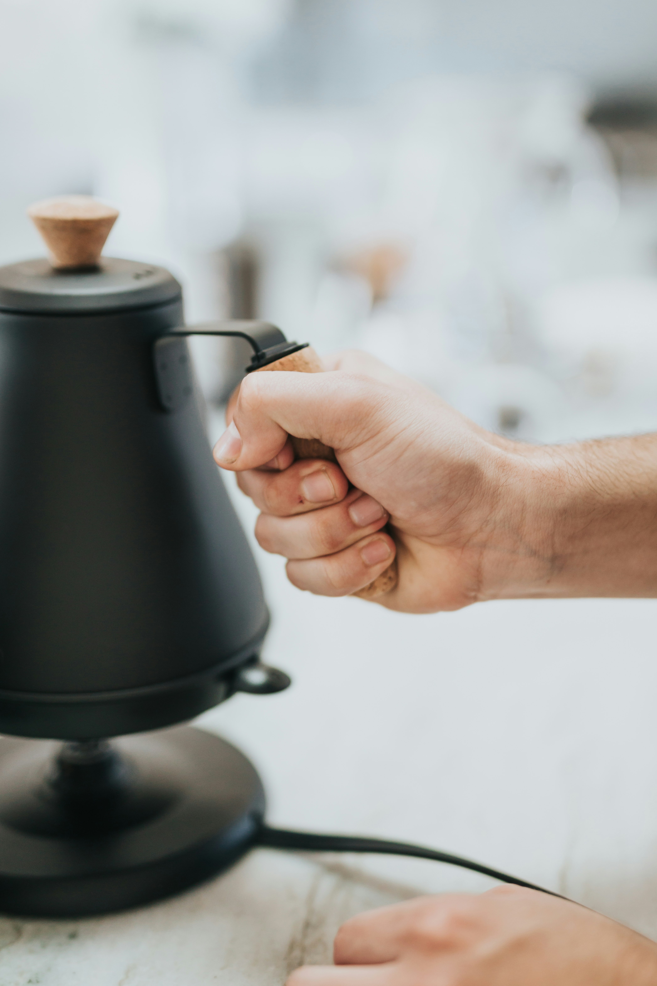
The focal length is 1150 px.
The camera is separated from the black metal handle at (181, 361) by forty-eight centimetres.
The range from the camera to the spot at (86, 322) is forty-five centimetres.
The camera depth at the black power cord is fifty-two centimetres.
The photo places the cork knob on lid at a depth of forty-seven centimetres.
Relative to the camera, the cork handle grip sits at a depth of fifty-four centimetres.
From where the picture was taken, the spot at (77, 801) is about fifty-one centimetres away.
In terms of distance to the camera, between the spot at (135, 591) and the spot at (324, 497) the larger belongs to the spot at (324, 497).
